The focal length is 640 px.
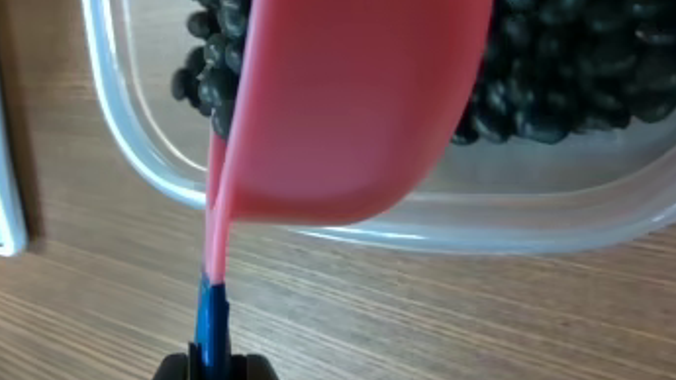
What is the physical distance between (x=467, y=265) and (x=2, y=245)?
0.265 meters

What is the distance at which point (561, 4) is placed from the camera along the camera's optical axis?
5.99 inches

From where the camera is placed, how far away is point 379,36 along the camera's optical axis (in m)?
0.077

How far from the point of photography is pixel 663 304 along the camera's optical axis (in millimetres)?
193

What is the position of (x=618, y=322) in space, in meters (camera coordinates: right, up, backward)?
(0.078, -0.037, -0.200)

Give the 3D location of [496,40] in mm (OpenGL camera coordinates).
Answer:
(39, 38, -166)

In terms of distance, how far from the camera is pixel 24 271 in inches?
14.46

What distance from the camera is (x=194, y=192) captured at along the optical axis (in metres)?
0.172

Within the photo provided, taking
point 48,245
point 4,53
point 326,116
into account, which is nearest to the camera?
point 326,116

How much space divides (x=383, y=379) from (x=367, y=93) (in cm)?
18.8

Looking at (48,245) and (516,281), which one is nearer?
(516,281)

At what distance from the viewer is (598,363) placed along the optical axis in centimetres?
20.6

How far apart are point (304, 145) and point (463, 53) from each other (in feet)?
0.074

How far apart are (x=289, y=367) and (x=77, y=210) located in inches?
5.64

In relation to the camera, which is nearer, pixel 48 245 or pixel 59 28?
pixel 59 28

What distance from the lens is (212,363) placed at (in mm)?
81

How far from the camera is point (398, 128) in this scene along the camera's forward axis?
3.24 inches

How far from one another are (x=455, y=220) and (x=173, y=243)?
183 millimetres

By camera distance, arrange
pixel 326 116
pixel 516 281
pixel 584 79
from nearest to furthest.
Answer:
pixel 326 116
pixel 584 79
pixel 516 281

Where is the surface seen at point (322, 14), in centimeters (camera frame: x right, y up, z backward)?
(-0.2, 2.0, -7.4)

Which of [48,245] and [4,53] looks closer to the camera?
[4,53]

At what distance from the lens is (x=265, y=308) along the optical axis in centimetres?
27.0

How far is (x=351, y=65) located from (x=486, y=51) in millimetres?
100
